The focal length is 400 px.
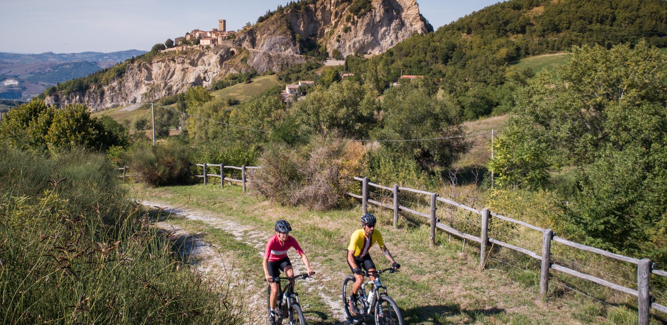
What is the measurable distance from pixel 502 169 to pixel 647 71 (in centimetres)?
1370

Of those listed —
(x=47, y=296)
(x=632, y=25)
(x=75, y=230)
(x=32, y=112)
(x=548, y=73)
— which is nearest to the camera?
(x=47, y=296)

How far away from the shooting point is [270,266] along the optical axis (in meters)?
4.80

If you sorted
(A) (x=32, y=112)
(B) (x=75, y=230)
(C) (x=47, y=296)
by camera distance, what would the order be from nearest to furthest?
(C) (x=47, y=296) < (B) (x=75, y=230) < (A) (x=32, y=112)

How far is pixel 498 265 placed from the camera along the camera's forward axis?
7.31 metres

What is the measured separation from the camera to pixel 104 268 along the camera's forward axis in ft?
8.67

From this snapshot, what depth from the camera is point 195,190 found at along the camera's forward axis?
17.7m

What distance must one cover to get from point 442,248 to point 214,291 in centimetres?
569

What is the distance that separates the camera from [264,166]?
13.0 metres

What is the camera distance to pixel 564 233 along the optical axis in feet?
39.0

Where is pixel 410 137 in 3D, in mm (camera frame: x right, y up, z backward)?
(6576, 2169, -34609)

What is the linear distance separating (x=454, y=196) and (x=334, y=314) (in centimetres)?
634

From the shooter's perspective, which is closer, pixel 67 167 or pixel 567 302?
pixel 567 302

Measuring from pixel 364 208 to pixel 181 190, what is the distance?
34.4 feet

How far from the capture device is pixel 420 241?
882 centimetres

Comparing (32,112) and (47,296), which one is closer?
(47,296)

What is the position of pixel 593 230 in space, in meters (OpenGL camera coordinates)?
(6.24, -1.62, -9.97)

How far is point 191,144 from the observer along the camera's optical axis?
1204 inches

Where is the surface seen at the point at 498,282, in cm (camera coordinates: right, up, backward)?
(267, -195, -669)

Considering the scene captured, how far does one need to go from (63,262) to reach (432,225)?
7.16 metres

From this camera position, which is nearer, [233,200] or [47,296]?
[47,296]

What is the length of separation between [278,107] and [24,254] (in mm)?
57460

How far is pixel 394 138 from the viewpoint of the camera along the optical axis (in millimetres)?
34602
